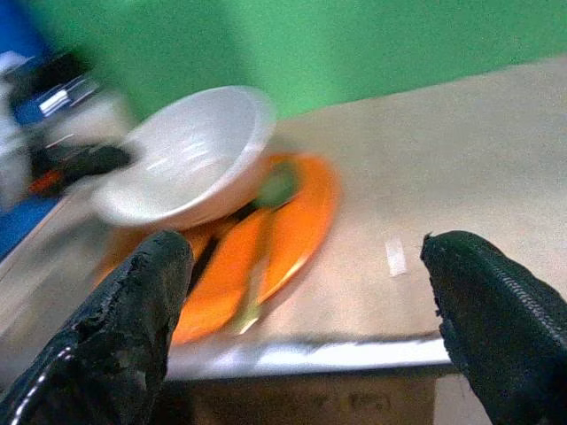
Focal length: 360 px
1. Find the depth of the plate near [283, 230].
0.286 meters
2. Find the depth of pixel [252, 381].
0.218 meters
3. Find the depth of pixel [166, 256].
0.083 meters
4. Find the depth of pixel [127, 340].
0.065 meters
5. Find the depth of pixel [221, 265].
0.282 meters
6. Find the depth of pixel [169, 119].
0.368 meters
